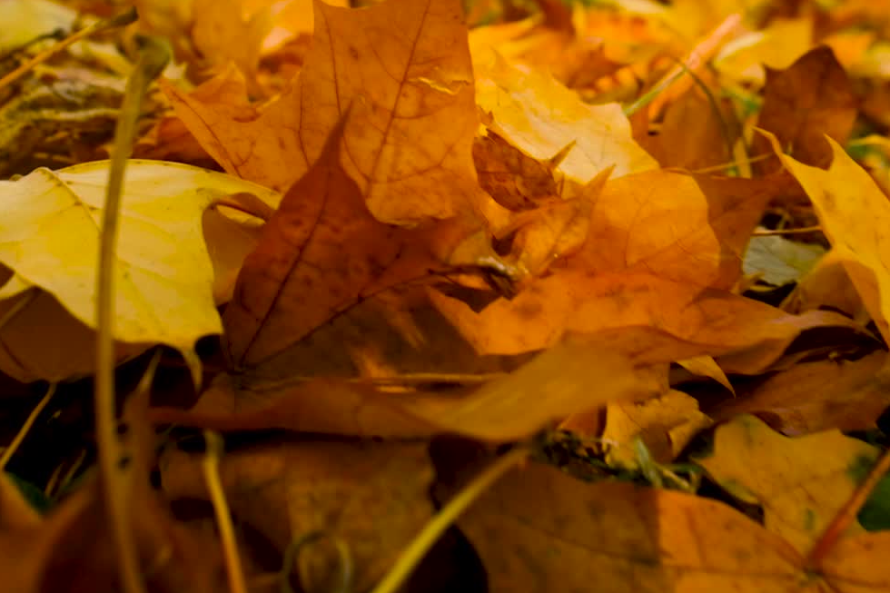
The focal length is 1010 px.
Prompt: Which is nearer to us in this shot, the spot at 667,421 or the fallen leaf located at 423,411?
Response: The nearer one is the fallen leaf located at 423,411.

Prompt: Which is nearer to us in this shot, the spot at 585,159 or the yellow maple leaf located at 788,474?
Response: The nearer one is the yellow maple leaf located at 788,474.

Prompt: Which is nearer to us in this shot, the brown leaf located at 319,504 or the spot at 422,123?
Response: The nearer one is the brown leaf located at 319,504.

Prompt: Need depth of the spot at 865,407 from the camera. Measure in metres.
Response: The depth is 0.25m.

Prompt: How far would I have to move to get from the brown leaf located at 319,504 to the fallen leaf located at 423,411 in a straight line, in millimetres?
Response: approx 31mm

